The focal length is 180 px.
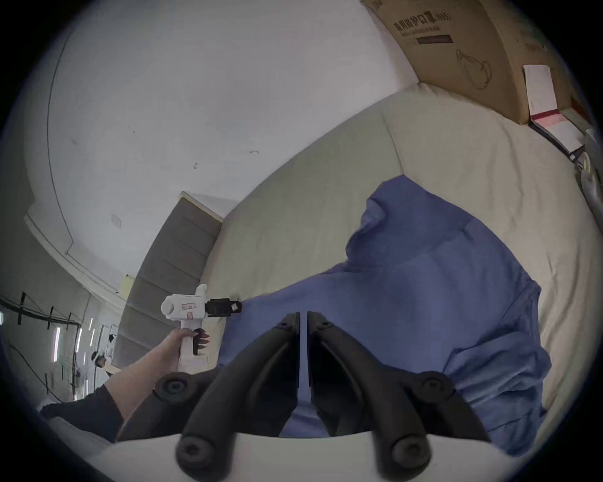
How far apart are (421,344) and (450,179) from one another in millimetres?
286

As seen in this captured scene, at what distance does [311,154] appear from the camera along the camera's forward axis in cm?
73.7

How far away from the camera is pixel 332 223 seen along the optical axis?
15.89 inches

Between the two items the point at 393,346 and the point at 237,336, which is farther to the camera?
the point at 237,336

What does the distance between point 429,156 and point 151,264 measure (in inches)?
48.27

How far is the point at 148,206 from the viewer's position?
1174 mm

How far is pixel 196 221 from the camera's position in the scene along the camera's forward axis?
107.6 centimetres

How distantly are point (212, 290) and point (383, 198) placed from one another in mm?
734

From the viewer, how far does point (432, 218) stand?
233 mm

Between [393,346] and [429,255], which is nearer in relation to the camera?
[393,346]

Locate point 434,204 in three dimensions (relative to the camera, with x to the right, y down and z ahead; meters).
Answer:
(0.222, -0.061, 0.240)

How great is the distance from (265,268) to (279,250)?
6.4cm

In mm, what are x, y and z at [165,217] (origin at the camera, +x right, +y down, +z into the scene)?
(-1204, -214, 1282)

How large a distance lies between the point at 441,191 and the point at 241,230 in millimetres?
780

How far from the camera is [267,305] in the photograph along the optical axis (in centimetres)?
40.1

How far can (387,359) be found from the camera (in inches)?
6.99

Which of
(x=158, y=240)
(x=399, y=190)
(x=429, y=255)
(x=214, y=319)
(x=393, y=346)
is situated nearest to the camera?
(x=393, y=346)

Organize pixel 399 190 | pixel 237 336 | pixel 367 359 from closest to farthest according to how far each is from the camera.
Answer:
pixel 367 359 → pixel 399 190 → pixel 237 336

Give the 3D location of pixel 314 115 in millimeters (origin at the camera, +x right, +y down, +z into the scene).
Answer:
(64, -603, 718)

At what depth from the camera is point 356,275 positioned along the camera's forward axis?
0.945 feet

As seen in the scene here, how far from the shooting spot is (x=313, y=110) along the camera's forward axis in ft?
2.29

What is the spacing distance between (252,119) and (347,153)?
54.8 centimetres

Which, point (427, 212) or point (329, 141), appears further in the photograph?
point (329, 141)
